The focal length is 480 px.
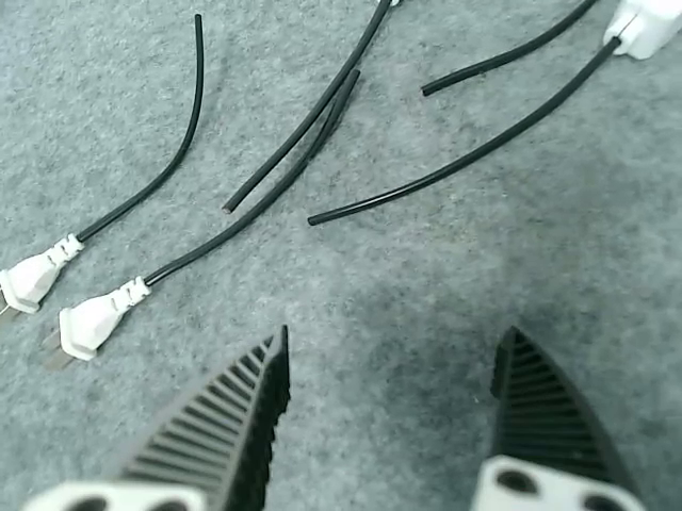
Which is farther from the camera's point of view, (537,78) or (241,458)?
(537,78)

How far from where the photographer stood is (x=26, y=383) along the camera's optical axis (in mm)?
198

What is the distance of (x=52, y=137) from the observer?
0.834ft

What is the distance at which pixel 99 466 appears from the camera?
0.177m

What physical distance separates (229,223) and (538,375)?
0.142 metres

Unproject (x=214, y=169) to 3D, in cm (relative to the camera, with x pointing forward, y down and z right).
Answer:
(21.9, -4.0, -5.7)

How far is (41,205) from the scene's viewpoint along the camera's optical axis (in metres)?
0.236

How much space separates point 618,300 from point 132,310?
0.181m

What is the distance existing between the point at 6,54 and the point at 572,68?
1.045 feet

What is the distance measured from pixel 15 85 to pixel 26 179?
0.244 feet

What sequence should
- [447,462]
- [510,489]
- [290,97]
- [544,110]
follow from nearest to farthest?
[510,489]
[447,462]
[544,110]
[290,97]

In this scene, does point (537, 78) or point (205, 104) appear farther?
point (205, 104)

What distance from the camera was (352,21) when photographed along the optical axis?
0.771 ft

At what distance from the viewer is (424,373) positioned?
0.532 feet

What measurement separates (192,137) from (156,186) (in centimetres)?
2.9

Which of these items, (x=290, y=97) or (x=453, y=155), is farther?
(x=290, y=97)

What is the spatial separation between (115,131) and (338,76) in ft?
0.385

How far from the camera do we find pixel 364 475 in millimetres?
155

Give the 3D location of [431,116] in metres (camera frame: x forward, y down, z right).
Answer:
(0.202, -0.059, 0.038)

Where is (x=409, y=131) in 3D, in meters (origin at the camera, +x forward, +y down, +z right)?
(0.201, -0.053, 0.029)

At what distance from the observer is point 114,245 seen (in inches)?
8.49

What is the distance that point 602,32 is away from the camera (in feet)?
0.648

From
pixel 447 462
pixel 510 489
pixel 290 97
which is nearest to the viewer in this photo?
pixel 510 489
